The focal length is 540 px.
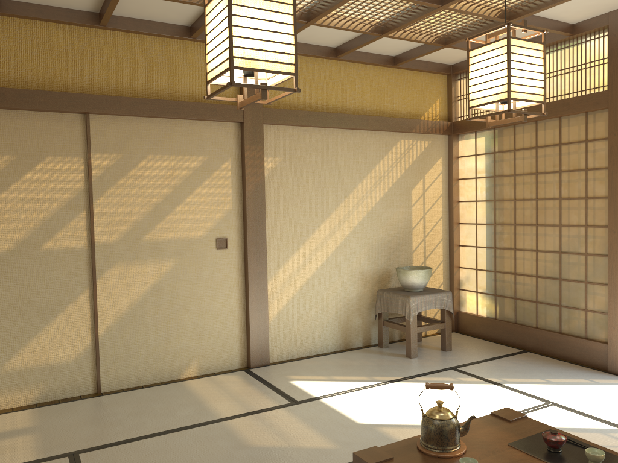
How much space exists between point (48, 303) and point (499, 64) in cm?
362

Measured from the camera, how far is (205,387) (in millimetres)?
4345

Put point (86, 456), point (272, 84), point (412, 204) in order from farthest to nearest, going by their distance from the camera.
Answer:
point (412, 204), point (86, 456), point (272, 84)

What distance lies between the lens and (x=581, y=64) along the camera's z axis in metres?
4.70

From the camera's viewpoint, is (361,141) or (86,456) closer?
(86,456)

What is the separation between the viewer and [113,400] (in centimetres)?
410

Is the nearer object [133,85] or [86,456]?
[86,456]

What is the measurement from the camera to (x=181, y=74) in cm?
454

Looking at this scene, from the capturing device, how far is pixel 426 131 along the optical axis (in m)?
5.79

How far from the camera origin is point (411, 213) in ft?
19.1

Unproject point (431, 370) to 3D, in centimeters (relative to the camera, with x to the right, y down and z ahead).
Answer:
(107, 121, 467)

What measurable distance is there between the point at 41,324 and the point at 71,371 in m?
0.45

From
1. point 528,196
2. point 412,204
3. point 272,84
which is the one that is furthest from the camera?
point 412,204

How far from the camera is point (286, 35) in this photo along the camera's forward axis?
1.63 meters

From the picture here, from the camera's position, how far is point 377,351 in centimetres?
532

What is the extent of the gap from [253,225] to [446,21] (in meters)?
2.38

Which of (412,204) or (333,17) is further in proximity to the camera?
(412,204)

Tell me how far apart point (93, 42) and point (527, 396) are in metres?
4.30

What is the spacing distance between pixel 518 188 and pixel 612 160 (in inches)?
40.9

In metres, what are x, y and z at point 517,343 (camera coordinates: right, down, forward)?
(2.09, 1.12, 5.38)

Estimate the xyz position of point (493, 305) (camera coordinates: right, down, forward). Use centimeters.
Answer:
(196, 79, 569)

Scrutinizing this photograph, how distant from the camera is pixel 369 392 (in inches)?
164

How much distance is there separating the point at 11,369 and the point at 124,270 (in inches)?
42.2
